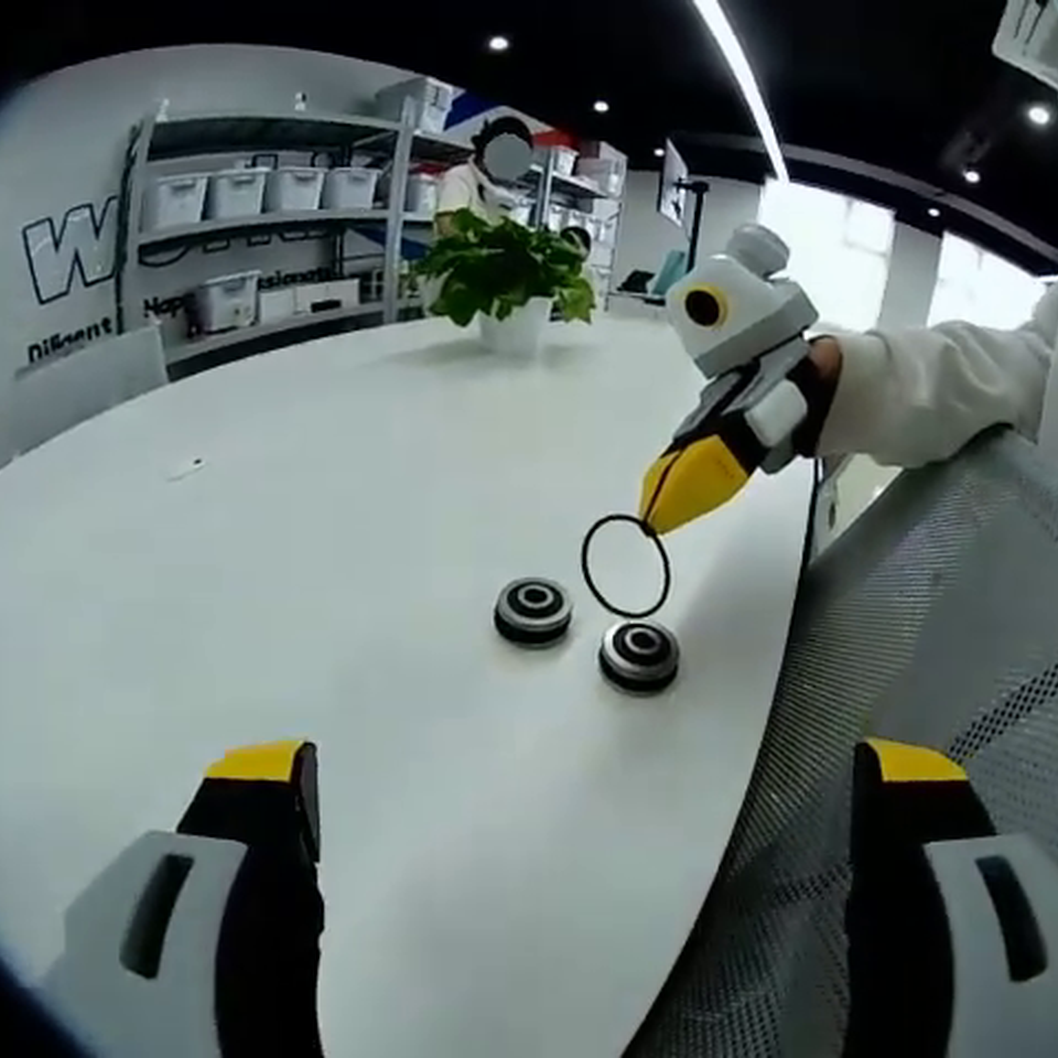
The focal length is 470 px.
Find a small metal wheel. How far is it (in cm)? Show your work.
Pixel: (532, 605)
Edges: (494, 612), (571, 612)
Size in the image = 571 − 494 = 77 px
Actual size ≈ 4.3 cm
Distance = focal length × actual size ÷ size in the image = 470 × 4.3 ÷ 77 = 26.2 cm
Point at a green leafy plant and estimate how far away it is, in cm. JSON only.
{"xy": [492, 265], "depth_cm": 74.0}
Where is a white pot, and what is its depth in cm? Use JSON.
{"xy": [512, 336], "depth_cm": 84.8}
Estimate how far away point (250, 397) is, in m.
0.57
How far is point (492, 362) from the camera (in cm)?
82.5
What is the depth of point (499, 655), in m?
0.25
